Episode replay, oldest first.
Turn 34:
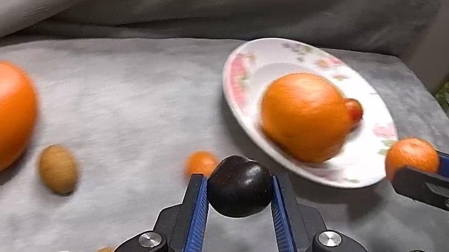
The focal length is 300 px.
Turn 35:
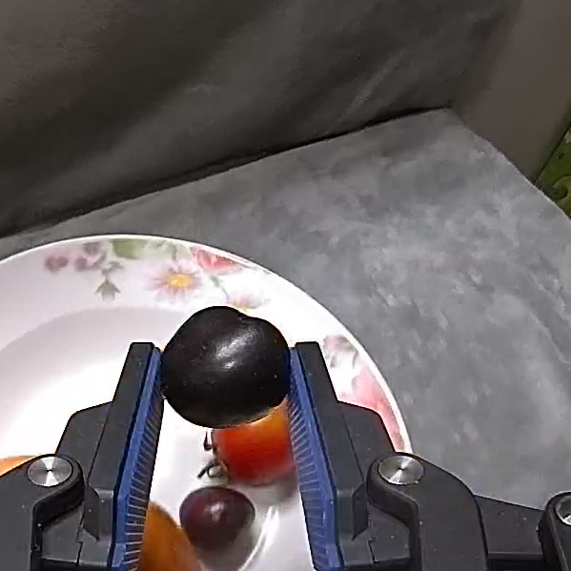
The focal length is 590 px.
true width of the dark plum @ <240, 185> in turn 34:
2.6 centimeters
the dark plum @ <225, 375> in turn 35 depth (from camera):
11.2 centimeters
